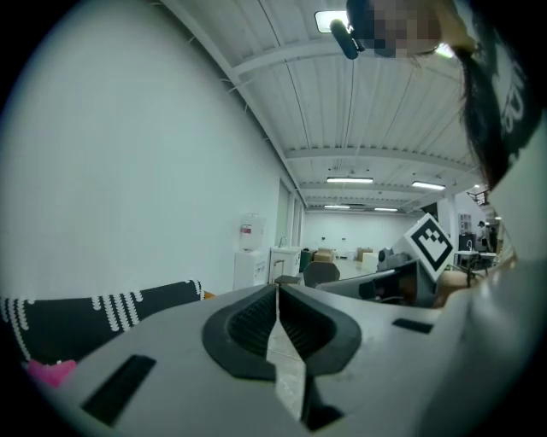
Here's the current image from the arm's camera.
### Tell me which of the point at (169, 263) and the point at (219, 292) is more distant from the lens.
the point at (219, 292)

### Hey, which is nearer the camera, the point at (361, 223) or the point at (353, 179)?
the point at (353, 179)

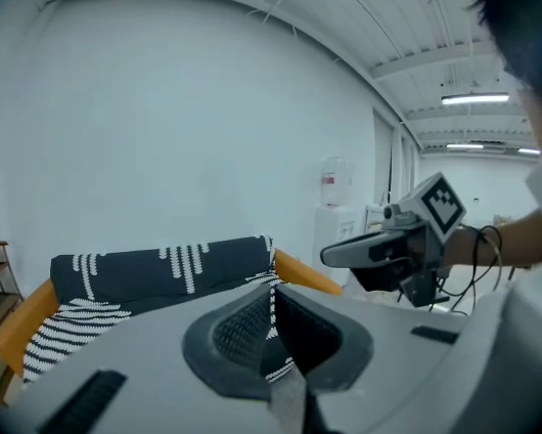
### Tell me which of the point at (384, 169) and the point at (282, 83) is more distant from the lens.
the point at (384, 169)

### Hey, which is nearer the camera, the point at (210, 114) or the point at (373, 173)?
the point at (210, 114)

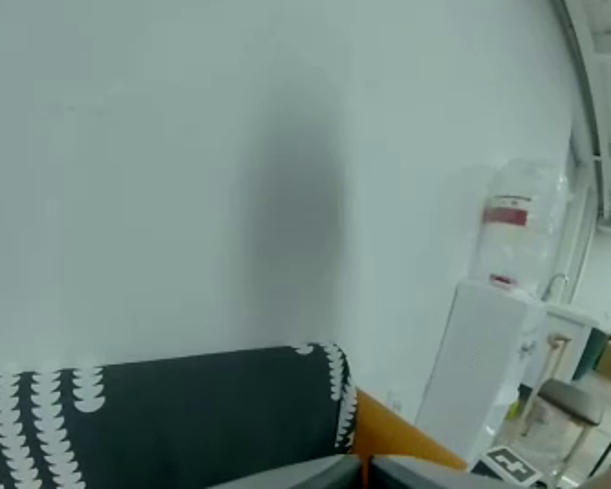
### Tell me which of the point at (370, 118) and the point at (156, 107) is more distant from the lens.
the point at (370, 118)

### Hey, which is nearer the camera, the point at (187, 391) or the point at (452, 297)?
the point at (187, 391)

